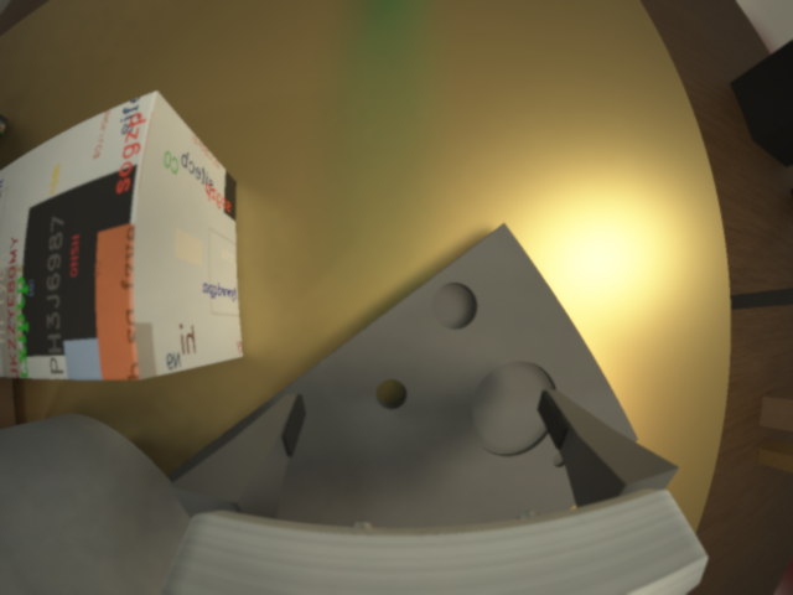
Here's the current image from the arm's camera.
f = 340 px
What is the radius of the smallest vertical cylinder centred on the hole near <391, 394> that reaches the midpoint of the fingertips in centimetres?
around 1.1 cm
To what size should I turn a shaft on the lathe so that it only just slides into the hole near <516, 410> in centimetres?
around 4.6 cm
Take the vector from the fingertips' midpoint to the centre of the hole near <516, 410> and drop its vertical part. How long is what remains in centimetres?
around 4.7 cm
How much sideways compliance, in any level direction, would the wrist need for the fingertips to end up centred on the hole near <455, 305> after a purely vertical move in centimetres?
around 4.2 cm
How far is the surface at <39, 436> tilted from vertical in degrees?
around 0°
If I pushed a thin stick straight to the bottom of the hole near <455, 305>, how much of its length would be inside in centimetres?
around 0.5 cm
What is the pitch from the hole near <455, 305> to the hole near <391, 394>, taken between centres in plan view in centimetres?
around 4.7 cm
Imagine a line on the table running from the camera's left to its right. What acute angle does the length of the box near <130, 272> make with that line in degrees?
around 6°
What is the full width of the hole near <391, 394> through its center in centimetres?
around 1.3 cm
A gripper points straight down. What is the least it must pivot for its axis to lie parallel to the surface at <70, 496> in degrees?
around 0°
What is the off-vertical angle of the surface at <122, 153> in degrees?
around 90°
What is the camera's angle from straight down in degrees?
around 6°
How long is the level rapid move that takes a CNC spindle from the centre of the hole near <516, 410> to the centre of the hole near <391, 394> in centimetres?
around 5.8 cm
